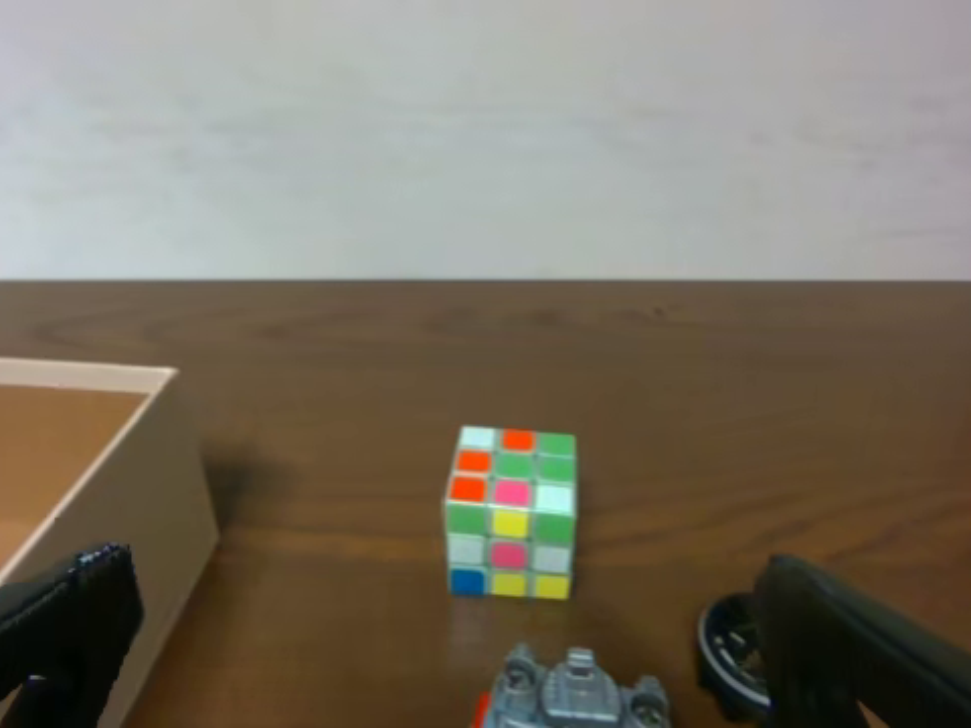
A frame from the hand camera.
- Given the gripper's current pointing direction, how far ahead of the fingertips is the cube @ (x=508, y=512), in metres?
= 0.149
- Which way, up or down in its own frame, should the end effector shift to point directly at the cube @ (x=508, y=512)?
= down
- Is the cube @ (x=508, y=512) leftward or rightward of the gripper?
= right
